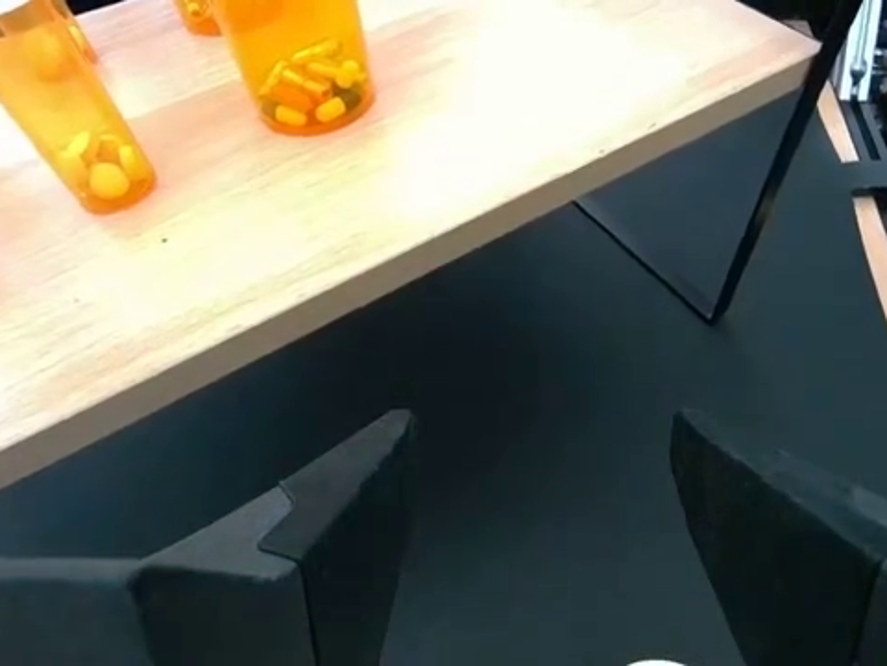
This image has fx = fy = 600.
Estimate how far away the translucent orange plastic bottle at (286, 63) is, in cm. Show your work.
Physical size ≈ 3.8 cm
Edge pixels: (240, 72), (364, 49)
Size in the image = √((364 − 240)² + (72 − 49)²) = 126 px
Distance from the camera = focal length × physical size ÷ size in the image = 600 × 3.8 ÷ 126 = 18.1 cm
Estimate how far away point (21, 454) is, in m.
0.13
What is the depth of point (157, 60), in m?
0.22
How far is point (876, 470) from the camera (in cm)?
26.5
